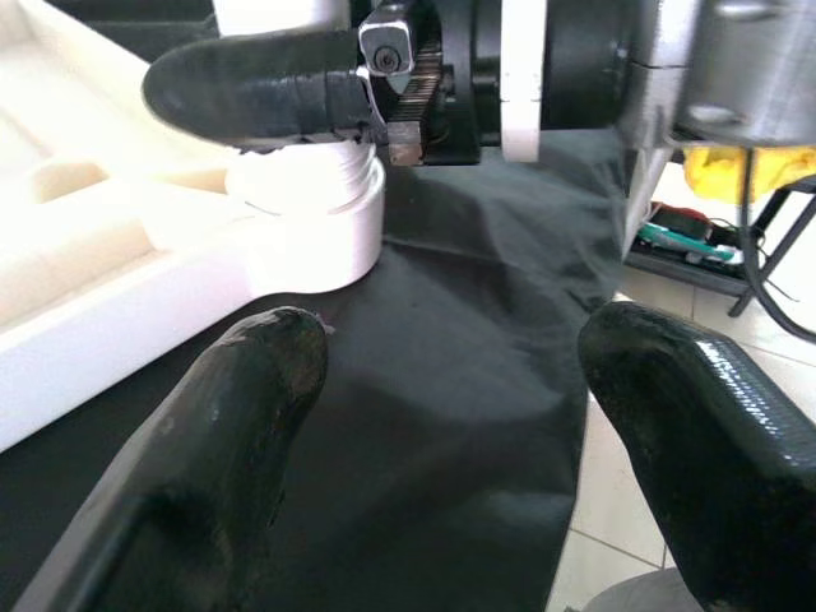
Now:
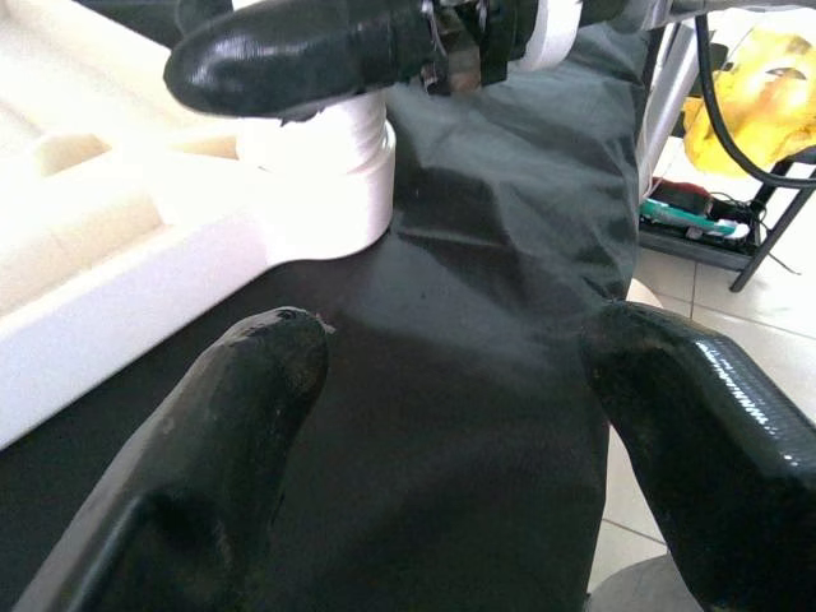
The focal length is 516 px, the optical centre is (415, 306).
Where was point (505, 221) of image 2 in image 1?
[495, 237]
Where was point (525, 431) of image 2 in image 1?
[507, 433]
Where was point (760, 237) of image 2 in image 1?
[759, 264]
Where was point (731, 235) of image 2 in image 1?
[730, 260]
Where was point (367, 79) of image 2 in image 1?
moved
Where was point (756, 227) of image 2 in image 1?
[755, 253]
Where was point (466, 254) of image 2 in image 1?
[456, 267]
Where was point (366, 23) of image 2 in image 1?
moved
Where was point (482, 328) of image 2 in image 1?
[469, 336]
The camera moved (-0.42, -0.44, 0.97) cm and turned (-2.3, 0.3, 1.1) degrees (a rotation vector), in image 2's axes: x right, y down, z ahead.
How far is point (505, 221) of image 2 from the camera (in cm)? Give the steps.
In image 1: (495, 237)
Lens distortion: small
With the camera's turn undone = (495, 237) rotated by (2.3, -0.3, -1.1) degrees = (491, 214)
Parallax in x = 491 - 505 = -14 px
Pixels from centre = 491 - 415 = 76 px
Depth = (focal length × move right - pixels from centre × move ahead) / parallax = (516 × (-0.42) - 76 × 0.97) / (-14) = (-216.72 - 73.72) / (-14) = -290.44 / (-14) = 20.7 cm
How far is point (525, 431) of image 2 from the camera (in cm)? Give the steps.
In image 1: (507, 433)
Lens distortion: small
With the camera's turn undone = (507, 433) rotated by (2.3, -0.3, -1.1) degrees = (506, 409)
Parallax in y = 409 - 431 = -22 px
Pixels from centre = 409 - 306 = 103 px
Depth = (focal length × move down - pixels from centre × move ahead) / parallax = (516 × (-0.44) - 103 × 0.97) / (-22) = (-227.04 - 99.91) / (-22) = -326.95 / (-22) = 14.9 cm
